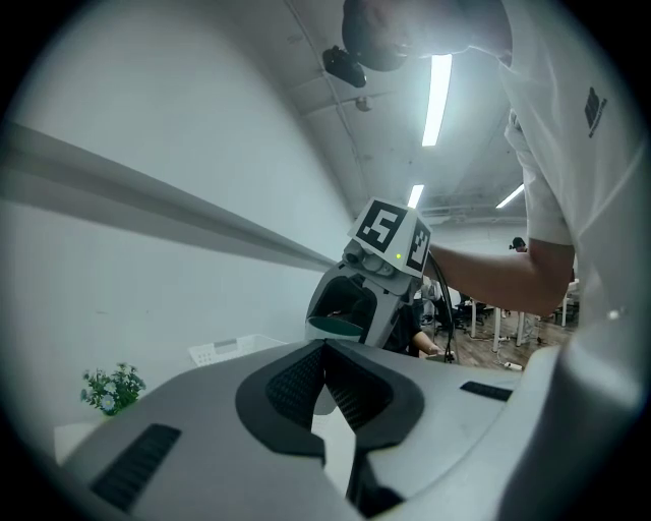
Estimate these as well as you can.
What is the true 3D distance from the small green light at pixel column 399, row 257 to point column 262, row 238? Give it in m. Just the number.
1.12
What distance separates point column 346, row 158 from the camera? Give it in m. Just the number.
2.62
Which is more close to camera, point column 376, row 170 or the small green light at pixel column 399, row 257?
small green light at pixel column 399, row 257
